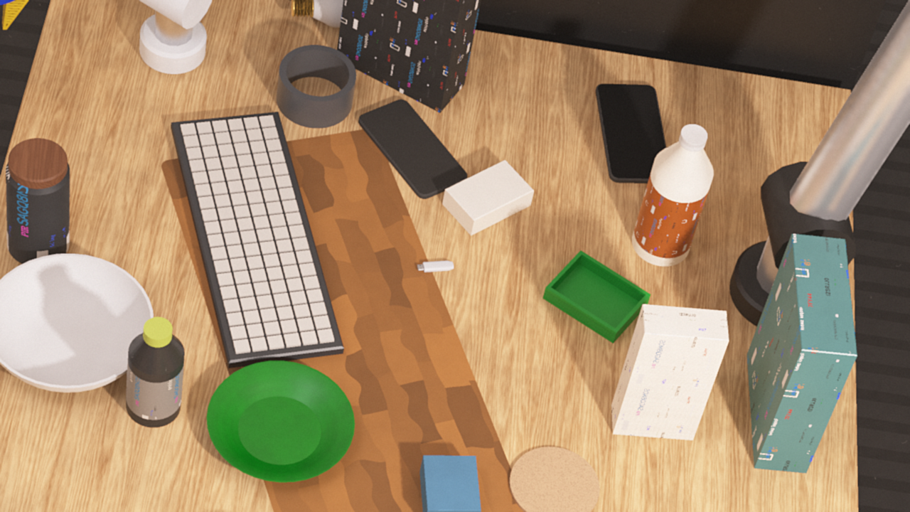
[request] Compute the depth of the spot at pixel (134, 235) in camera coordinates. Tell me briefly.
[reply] 9.1 feet.
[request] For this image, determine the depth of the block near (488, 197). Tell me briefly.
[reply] Looks like 9.3 feet.
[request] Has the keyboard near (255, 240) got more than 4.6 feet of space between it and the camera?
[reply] yes
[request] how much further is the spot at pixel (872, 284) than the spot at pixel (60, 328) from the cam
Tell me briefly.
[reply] The spot at pixel (872, 284) sits 4.1 feet further back.
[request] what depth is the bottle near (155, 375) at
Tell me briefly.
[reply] 8.3 feet from the camera.
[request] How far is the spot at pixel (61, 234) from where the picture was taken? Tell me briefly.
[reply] 8.8 feet.
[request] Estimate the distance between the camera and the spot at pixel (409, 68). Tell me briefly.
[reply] It's about 9.6 feet away.
